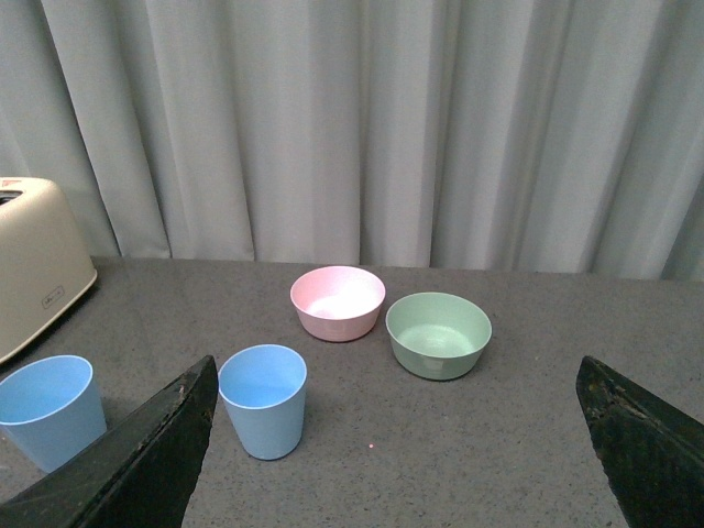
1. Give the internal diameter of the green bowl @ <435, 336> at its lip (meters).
0.112 m.
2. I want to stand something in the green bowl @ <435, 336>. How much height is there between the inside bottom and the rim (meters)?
0.042 m.
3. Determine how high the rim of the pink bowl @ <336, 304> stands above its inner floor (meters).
0.044 m.
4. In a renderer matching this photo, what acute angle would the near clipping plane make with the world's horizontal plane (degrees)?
61°.
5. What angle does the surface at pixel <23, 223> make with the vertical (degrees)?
7°.
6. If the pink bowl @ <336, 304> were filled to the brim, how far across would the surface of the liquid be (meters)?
0.115 m.
